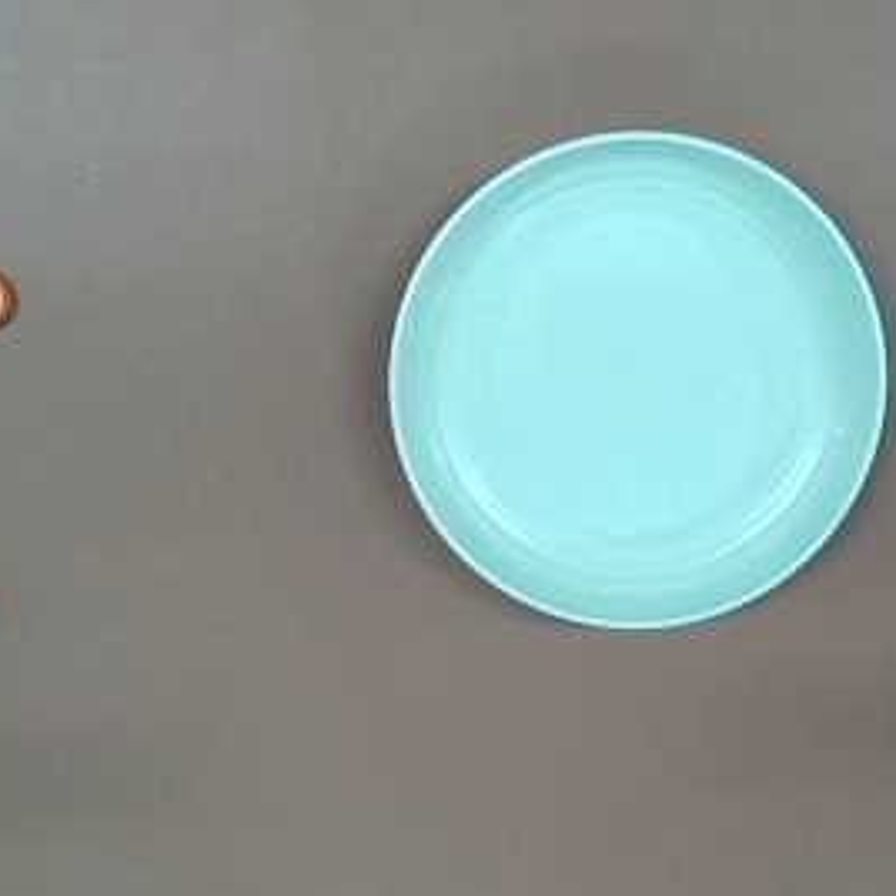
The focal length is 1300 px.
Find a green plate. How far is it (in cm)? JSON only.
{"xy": [636, 379], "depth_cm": 53.6}
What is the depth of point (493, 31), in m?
0.510
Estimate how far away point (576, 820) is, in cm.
58.7
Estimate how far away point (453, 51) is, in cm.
51.2
